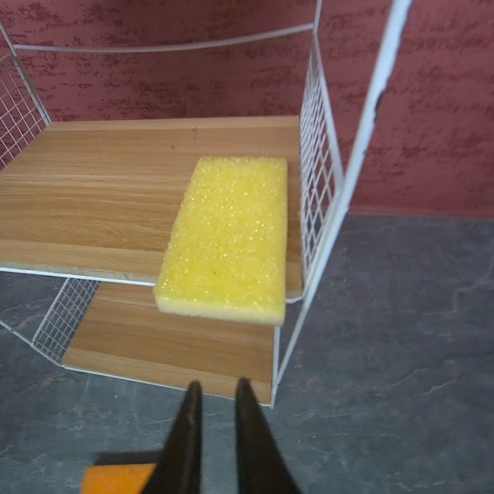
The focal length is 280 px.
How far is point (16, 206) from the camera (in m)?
0.242
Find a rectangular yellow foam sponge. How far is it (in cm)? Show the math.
Location: (224, 264)
Opposite edges: (170, 238), (286, 241)
Size in pixels = sqrt((286 - 170)^2 + (241 - 238)^2) = 116 px
True size: about 6.8 cm
Depth = focal length * true size / size in pixels = 280 * 6.8 / 116 = 16.4 cm
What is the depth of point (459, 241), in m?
0.473
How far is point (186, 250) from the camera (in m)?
0.160
